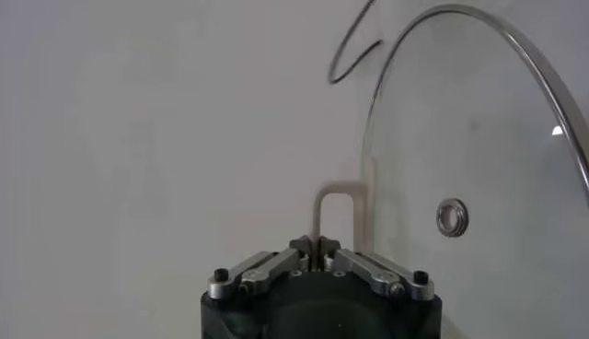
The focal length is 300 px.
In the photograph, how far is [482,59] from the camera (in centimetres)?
30.1

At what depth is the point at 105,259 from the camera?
59.0 centimetres

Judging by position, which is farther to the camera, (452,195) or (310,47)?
(310,47)

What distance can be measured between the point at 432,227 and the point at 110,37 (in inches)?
26.08

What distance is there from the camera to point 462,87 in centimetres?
34.0

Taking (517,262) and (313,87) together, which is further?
(313,87)

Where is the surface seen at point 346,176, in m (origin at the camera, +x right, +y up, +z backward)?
(0.100, -0.011, -0.605)

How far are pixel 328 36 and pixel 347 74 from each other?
0.284ft

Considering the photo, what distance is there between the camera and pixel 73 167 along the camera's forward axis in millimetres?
577

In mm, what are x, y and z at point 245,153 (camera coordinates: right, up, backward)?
(-101, 35, -602)

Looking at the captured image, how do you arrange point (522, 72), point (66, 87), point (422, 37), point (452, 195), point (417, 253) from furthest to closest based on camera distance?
point (66, 87) > point (417, 253) > point (422, 37) > point (452, 195) > point (522, 72)

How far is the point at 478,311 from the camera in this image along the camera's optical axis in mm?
341

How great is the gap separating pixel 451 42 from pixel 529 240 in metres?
0.234

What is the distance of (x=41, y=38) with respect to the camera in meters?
0.567

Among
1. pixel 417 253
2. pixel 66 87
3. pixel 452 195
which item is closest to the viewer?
pixel 452 195

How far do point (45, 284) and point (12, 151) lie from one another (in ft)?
0.861

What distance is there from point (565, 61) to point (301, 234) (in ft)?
1.551

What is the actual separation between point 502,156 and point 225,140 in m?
0.462

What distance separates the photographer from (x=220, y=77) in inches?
23.46

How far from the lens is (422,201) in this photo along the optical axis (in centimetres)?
47.2

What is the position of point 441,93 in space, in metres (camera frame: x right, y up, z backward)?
(0.188, 0.100, -0.390)

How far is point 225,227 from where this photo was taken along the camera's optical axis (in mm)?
595

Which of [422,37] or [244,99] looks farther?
[244,99]
